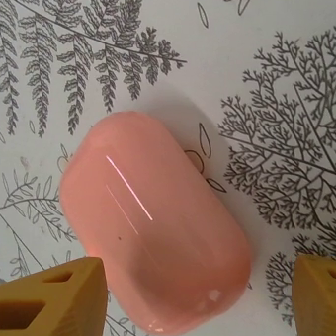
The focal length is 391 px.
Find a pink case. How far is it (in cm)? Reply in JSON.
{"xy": [158, 226], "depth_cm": 9.8}
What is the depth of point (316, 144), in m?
0.090
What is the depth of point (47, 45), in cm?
13.7
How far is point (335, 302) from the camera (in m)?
0.070
